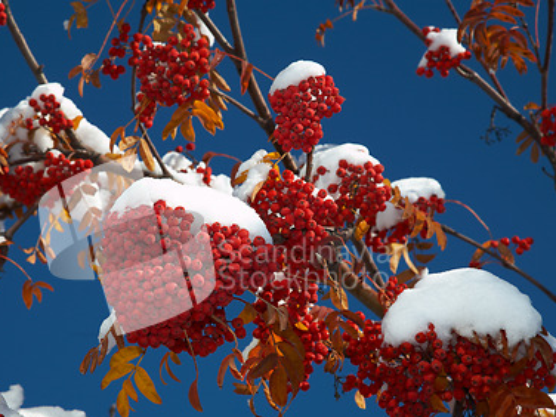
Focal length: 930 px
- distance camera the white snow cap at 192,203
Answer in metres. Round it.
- 0.74 m
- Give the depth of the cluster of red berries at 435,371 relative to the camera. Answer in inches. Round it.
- 31 in
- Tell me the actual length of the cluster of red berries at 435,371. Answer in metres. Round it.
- 0.17 m
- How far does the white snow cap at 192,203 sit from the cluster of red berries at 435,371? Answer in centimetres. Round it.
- 25 cm
